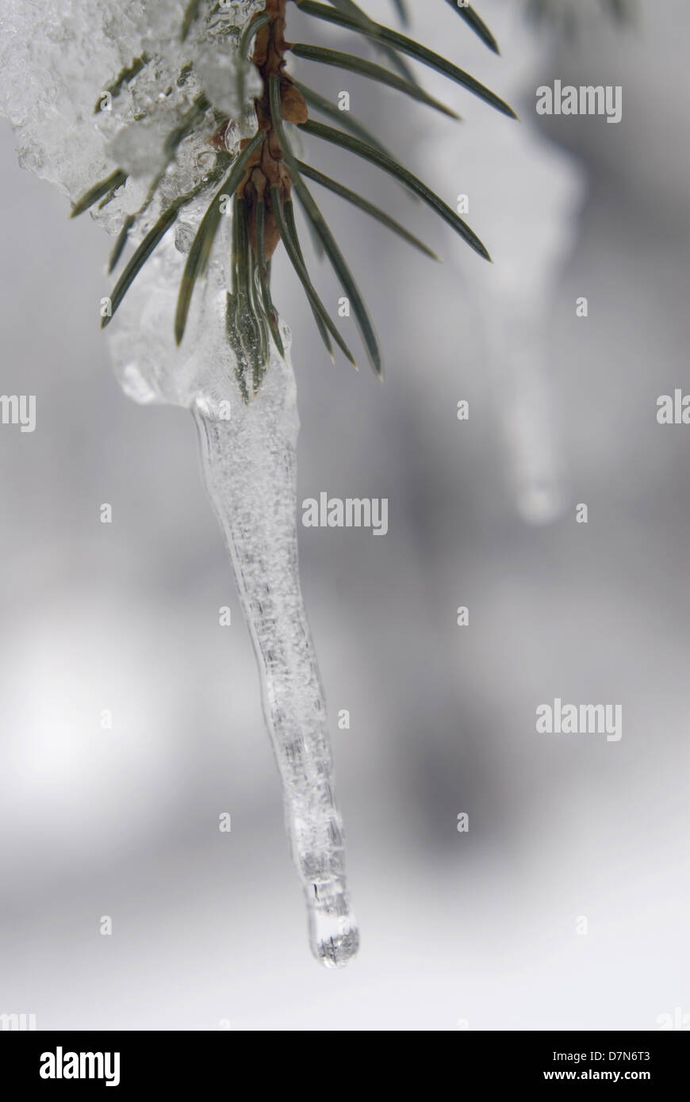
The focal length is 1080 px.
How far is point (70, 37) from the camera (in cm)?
6.5
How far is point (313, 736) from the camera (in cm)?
6.8
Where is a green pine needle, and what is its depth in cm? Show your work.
Location: (324, 232)
Edges: (269, 78), (381, 369)
Size in pixels = √((381 - 269)² + (369 - 78)²) = 312 px
Physical size ≈ 1.9 cm
Distance = focal length · physical size / size in pixels = 1080 · 1.9 / 312 = 6.6 cm
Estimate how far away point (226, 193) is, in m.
0.06
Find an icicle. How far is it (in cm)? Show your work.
Location: (281, 636)
Edges: (285, 332), (334, 962)
Size in pixels = √((334 - 285)² + (962 - 332)²) = 632 px
Physical size ≈ 3.9 cm
Distance = focal length · physical size / size in pixels = 1080 · 3.9 / 632 = 6.7 cm
